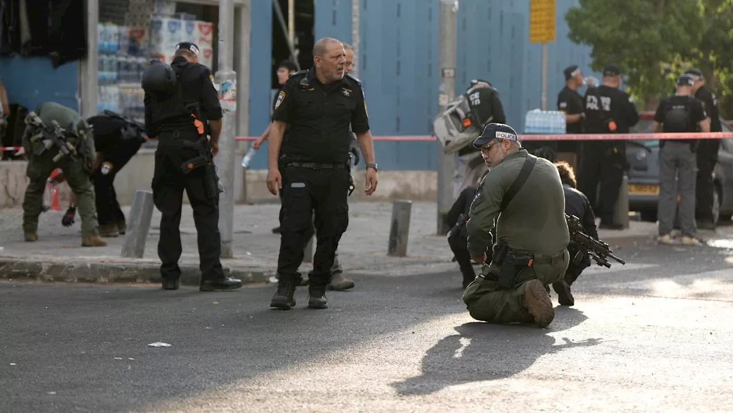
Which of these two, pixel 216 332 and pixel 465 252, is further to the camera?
pixel 465 252

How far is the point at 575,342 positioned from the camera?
7.30 meters

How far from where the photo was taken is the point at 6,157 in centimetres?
1638

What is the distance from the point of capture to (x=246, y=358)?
6.57 metres

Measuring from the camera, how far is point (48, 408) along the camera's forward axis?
206 inches

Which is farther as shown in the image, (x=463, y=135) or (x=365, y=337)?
(x=463, y=135)

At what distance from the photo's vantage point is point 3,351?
21.8 ft

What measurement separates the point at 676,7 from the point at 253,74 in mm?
9982

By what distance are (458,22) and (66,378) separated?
16260 millimetres

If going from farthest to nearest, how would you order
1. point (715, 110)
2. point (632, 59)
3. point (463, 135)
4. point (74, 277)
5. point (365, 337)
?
point (632, 59) > point (715, 110) > point (463, 135) > point (74, 277) > point (365, 337)

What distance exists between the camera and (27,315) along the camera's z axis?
8.09m

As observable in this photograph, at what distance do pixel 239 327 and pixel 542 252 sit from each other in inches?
74.9

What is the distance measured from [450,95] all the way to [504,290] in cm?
650

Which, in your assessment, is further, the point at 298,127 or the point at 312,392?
the point at 298,127

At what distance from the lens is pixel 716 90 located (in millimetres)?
30234

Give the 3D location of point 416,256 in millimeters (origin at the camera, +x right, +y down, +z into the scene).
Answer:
(468, 468, 12898)

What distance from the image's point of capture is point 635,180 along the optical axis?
56.6ft

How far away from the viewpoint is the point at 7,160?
16.3 metres

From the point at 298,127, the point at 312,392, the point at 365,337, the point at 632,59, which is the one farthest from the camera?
the point at 632,59

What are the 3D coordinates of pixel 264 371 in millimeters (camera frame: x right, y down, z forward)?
(-463, 746, 6180)

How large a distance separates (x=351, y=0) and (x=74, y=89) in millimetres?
4685

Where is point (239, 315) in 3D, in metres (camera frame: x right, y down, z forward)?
(-0.78, 0.67, 8.37)

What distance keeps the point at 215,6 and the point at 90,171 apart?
593 cm
